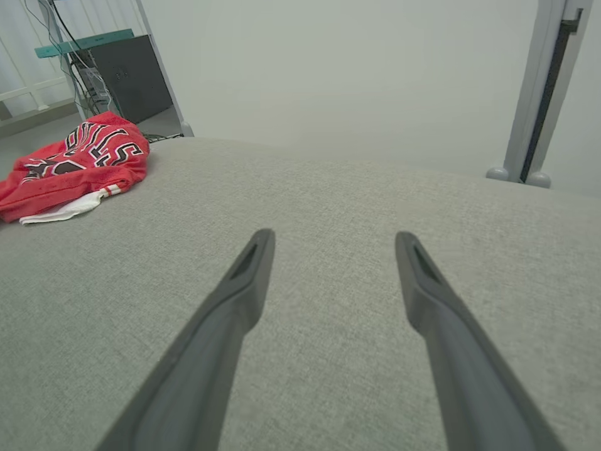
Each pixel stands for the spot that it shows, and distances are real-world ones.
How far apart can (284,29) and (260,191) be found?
499mm

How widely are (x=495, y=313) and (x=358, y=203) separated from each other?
0.514 feet

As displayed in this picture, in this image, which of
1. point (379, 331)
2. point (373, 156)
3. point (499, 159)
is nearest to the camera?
point (379, 331)

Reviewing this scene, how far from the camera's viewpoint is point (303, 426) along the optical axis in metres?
0.148

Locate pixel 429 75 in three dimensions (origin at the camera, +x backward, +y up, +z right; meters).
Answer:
(-0.530, 0.276, 0.235)

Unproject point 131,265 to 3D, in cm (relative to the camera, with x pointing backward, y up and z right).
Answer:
(-27.4, -3.3, -14.1)

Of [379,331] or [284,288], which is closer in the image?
[379,331]

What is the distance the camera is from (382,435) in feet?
0.451

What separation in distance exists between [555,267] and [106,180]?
1.519 feet

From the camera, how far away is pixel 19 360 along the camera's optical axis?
222 mm

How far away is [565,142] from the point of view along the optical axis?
1.506 ft

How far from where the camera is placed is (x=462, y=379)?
5.9 cm

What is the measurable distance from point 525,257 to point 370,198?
5.62 inches

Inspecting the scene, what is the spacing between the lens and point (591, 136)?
431 mm

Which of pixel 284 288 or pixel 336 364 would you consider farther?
pixel 284 288

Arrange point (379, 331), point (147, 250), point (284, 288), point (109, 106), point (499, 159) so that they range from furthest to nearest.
1. point (109, 106)
2. point (499, 159)
3. point (147, 250)
4. point (284, 288)
5. point (379, 331)

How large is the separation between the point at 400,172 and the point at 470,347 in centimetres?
31.2

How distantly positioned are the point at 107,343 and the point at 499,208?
1.062 feet

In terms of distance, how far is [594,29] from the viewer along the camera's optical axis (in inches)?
14.35

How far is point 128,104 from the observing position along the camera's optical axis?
1968 millimetres

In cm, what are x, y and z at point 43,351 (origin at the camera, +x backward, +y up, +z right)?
(-22.3, -8.6, -17.5)

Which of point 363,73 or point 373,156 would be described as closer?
point 363,73

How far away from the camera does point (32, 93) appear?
2.668 metres
